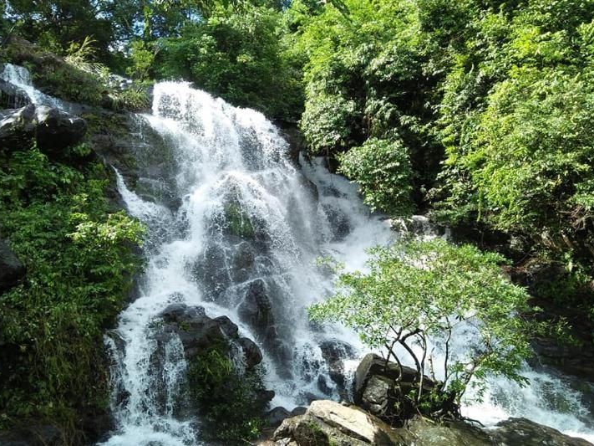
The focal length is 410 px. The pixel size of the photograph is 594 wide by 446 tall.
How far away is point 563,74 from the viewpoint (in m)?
9.12

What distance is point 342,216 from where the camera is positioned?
13.9 metres

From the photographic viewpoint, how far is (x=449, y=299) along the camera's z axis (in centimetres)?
537

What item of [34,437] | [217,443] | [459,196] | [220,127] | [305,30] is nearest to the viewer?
[34,437]

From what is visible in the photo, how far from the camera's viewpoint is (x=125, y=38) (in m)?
19.0

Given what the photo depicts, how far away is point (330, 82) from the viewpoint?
572 inches

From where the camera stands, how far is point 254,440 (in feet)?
19.3

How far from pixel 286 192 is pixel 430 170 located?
4.55 metres

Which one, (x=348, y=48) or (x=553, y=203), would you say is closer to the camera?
(x=553, y=203)

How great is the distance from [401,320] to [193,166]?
28.3 feet

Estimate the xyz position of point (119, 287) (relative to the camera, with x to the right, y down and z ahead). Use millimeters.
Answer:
(-3012, 1094, 6930)

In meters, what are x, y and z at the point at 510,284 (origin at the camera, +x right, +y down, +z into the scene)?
(3.15, 0.90, 6.04)

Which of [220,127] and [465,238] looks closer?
[465,238]

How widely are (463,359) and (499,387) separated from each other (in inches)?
42.1

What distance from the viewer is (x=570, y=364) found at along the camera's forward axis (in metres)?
8.31

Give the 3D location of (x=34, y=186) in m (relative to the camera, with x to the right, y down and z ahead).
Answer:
(-4.93, -0.69, 7.66)

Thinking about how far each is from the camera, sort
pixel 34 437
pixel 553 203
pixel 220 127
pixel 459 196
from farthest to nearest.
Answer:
pixel 220 127, pixel 459 196, pixel 553 203, pixel 34 437

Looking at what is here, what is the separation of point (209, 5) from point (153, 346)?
5.04 meters

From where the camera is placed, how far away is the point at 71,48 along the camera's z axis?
1402 cm

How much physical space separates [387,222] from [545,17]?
22.1 feet

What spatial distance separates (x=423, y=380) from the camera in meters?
6.59

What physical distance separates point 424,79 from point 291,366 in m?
10.0

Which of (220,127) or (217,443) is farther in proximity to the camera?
(220,127)
